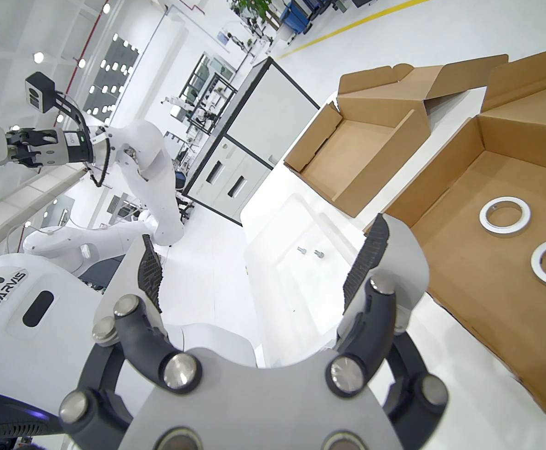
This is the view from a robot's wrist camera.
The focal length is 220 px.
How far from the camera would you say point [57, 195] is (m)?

4.404 m

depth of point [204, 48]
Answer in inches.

179.9 in

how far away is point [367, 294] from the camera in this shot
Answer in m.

0.073 m

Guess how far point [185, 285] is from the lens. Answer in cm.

311.1 cm

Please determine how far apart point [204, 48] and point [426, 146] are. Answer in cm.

585.3 cm

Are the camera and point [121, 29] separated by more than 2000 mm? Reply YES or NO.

YES

